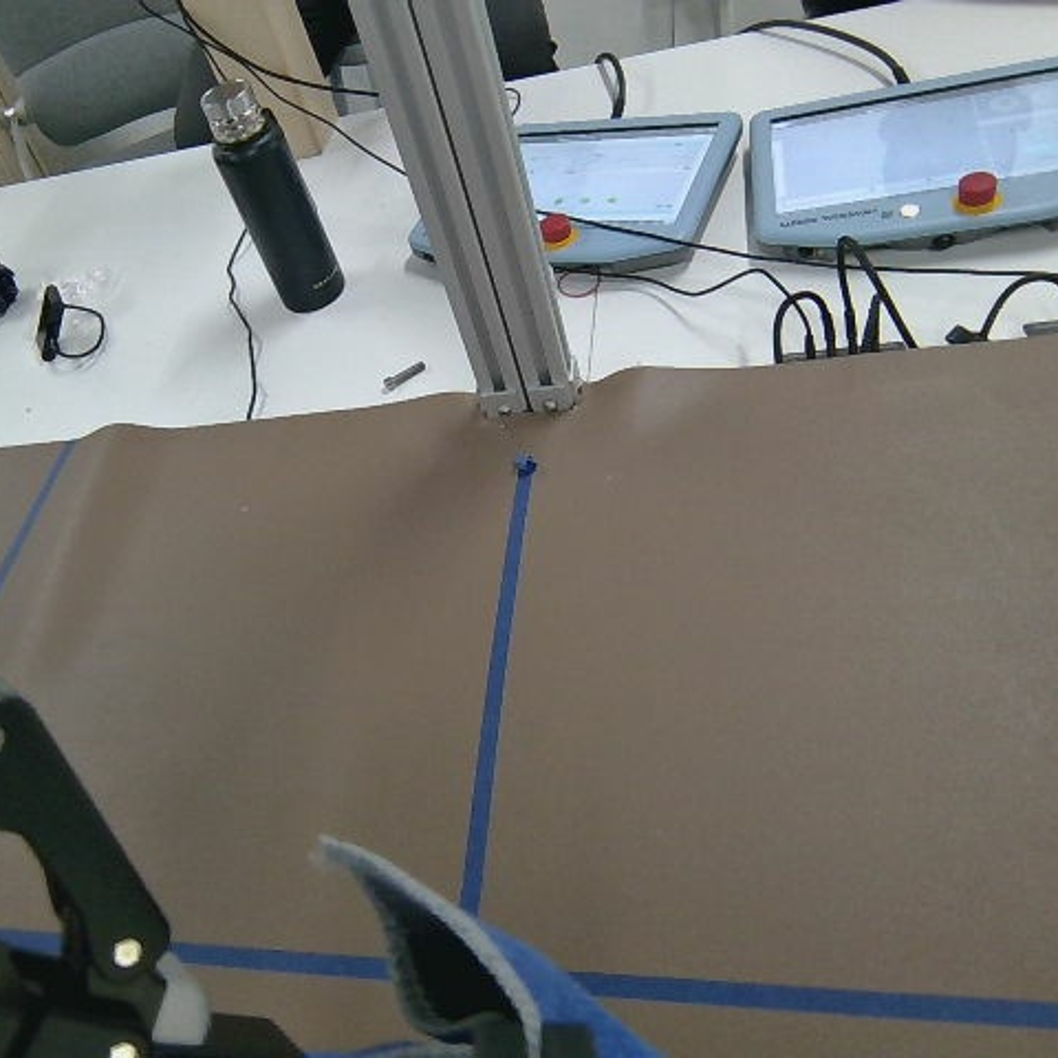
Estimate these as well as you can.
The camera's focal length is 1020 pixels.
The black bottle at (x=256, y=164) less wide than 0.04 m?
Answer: no
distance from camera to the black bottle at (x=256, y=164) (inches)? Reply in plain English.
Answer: The range from the camera to the black bottle at (x=256, y=164) is 37.5 in.
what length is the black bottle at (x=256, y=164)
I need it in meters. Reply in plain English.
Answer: Based on the photo, the length of the black bottle at (x=256, y=164) is estimated at 0.231 m.
